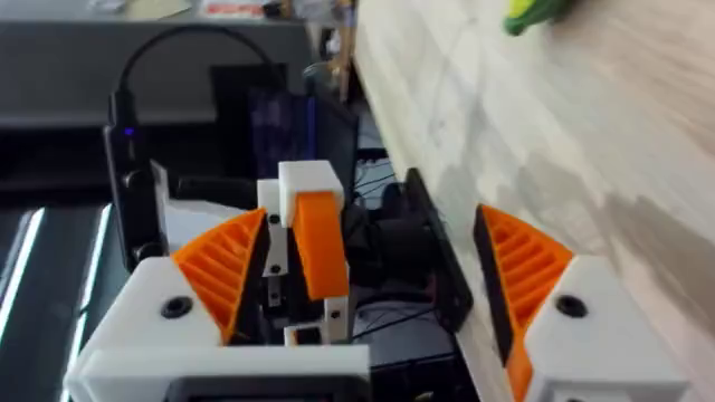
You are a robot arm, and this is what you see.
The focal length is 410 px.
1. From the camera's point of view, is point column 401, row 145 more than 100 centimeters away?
no
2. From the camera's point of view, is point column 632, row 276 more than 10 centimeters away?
yes
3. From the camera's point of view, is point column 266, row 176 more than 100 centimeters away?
yes
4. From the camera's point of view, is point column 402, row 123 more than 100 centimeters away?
no
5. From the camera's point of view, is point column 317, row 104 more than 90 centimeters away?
yes
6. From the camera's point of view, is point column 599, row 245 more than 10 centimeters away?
yes
